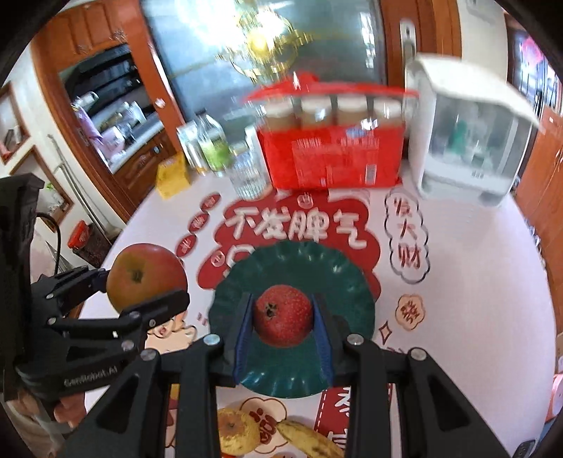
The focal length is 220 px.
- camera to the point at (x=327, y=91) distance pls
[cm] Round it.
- 30 cm.
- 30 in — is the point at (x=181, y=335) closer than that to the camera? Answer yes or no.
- Yes.
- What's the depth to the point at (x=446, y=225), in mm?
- It's roughly 336 mm from the lens.
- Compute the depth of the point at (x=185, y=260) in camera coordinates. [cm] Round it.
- Looks like 41 cm.
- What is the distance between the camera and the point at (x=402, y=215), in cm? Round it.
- About 37 cm.
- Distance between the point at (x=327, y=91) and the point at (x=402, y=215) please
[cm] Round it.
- Looks like 27 cm.
